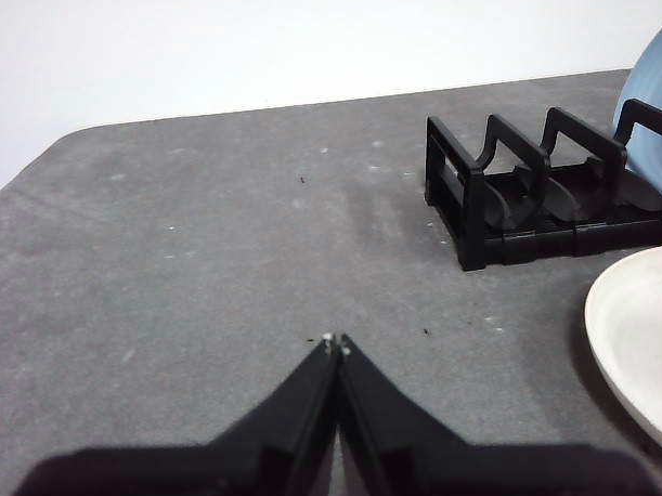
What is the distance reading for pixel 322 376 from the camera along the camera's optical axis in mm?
104

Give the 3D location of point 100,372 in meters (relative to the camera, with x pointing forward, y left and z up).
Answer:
(0.301, 0.140, -0.075)

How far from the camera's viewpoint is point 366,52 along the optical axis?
73.1 cm

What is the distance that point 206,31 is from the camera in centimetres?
69.9

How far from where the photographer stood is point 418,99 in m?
0.730

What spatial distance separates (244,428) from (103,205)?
0.476 metres

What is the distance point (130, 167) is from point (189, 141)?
0.308 ft

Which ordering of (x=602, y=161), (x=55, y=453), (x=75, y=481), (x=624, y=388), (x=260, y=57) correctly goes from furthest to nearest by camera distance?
(x=260, y=57) > (x=602, y=161) > (x=55, y=453) > (x=624, y=388) > (x=75, y=481)

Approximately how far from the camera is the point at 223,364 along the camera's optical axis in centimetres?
29.6

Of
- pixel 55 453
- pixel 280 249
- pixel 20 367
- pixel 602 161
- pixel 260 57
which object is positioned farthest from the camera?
pixel 260 57

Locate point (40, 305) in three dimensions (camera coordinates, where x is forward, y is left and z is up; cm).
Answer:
(36.3, 21.2, -4.2)

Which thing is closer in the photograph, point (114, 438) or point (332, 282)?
point (114, 438)

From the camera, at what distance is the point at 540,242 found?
0.354m

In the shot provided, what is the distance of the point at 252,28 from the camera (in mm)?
701

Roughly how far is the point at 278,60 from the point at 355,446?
0.711 m

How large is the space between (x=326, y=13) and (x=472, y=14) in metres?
0.212

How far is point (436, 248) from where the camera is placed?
1.263 feet

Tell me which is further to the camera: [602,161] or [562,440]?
[602,161]

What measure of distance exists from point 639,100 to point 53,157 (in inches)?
26.18

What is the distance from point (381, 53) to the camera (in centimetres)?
73.3

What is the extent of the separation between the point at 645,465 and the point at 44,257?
1.456ft

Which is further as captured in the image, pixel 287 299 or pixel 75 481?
pixel 287 299

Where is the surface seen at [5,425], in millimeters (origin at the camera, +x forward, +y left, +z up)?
(271, 178, -97)
